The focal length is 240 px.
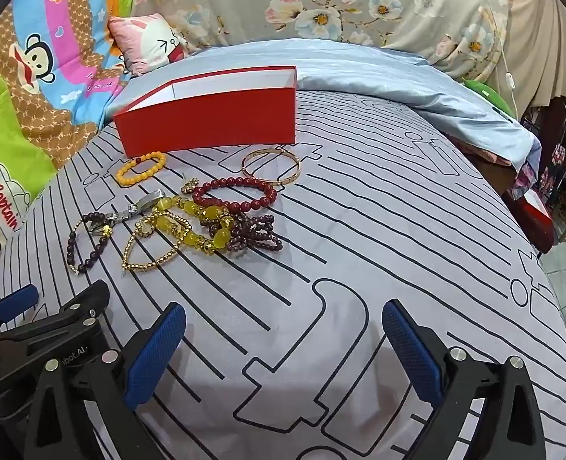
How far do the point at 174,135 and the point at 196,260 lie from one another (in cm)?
17.6

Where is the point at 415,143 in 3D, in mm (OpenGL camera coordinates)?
(170, 113, -265)

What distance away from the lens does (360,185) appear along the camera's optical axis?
206 millimetres

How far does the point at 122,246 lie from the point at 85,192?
0.140 metres

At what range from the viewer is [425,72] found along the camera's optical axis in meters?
0.719

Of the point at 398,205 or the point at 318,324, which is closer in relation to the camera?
the point at 318,324

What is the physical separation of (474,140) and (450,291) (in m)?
0.476

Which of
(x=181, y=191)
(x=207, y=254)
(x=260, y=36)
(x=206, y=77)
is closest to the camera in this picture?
(x=207, y=254)

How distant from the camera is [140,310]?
13.0 centimetres

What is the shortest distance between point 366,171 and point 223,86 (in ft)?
0.994

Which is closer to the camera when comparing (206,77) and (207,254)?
(207,254)

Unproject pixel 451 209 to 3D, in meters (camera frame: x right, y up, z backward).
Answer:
(0.153, 0.020, -0.182)

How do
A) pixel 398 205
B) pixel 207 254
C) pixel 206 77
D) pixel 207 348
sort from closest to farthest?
1. pixel 207 348
2. pixel 207 254
3. pixel 398 205
4. pixel 206 77

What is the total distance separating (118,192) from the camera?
0.722 ft

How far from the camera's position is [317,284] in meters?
0.142

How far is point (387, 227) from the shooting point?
0.560 ft

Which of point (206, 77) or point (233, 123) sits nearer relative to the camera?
point (233, 123)

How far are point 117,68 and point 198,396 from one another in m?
0.958

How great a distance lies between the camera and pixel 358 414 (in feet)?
0.291

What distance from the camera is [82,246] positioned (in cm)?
17.0

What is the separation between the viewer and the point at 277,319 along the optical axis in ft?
0.419

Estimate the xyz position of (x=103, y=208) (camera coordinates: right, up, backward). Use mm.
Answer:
(-187, 24, -202)

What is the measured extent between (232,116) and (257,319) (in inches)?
8.09
